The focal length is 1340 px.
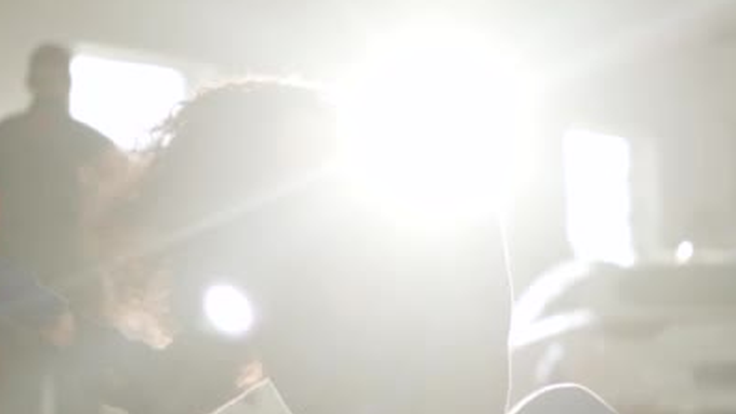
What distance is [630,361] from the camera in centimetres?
821

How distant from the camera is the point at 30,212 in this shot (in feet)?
16.6

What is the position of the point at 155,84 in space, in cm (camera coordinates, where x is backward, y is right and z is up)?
(-1274, -203, 117)

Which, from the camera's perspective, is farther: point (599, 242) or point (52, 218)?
point (599, 242)

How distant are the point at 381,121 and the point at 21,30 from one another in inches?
405

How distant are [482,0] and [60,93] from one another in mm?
9874

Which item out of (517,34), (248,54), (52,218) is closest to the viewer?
(52,218)

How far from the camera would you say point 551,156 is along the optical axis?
17049 mm

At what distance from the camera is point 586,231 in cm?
1737

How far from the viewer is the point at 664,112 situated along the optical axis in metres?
18.5

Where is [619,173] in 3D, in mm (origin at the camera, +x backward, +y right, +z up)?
(-18481, 3453, 459)

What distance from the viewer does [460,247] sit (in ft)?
5.70

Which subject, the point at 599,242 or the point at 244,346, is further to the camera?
the point at 599,242

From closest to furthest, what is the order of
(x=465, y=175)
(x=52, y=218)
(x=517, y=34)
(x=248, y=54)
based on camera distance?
(x=465, y=175), (x=52, y=218), (x=248, y=54), (x=517, y=34)

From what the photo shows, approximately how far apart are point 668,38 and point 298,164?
16.1 m

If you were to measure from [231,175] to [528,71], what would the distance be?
1491 centimetres

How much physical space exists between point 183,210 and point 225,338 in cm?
21

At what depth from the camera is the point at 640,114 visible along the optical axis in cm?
1832

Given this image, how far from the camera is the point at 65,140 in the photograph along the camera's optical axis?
5.13m

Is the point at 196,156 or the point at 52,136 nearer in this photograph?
the point at 196,156

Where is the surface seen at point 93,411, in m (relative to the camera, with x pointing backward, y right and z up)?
(-5.02, -1.03, -0.77)

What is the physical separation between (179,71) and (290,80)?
11.0 metres

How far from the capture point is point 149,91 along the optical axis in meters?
12.6
